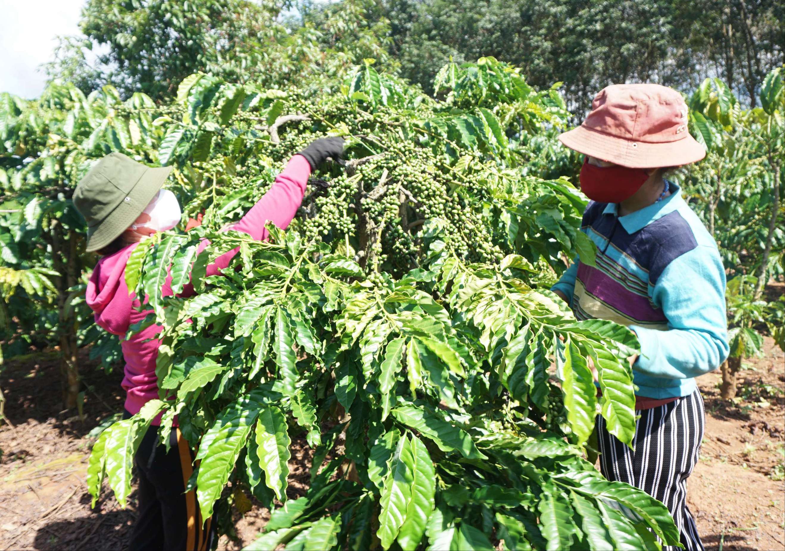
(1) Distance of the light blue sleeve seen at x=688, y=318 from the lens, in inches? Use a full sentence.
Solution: The z-distance from the camera to the light blue sleeve seen at x=688, y=318 is 53.2 inches.
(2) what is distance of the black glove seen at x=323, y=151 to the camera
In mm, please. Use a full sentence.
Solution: The depth of the black glove seen at x=323, y=151 is 1738 millimetres.
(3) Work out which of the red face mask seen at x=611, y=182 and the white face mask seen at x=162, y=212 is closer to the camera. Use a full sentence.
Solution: The red face mask seen at x=611, y=182 and the white face mask seen at x=162, y=212 differ in depth, and the closer of them is the red face mask.
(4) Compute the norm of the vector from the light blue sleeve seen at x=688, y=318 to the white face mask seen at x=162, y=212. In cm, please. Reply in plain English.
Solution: Straight-line distance, the light blue sleeve seen at x=688, y=318 to the white face mask seen at x=162, y=212: 132.9 centimetres.
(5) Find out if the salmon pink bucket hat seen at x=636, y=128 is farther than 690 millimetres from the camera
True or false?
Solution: true
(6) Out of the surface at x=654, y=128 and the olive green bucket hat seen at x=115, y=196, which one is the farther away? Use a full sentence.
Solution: Of the two, the surface at x=654, y=128 and the olive green bucket hat seen at x=115, y=196, the farther is the olive green bucket hat seen at x=115, y=196.
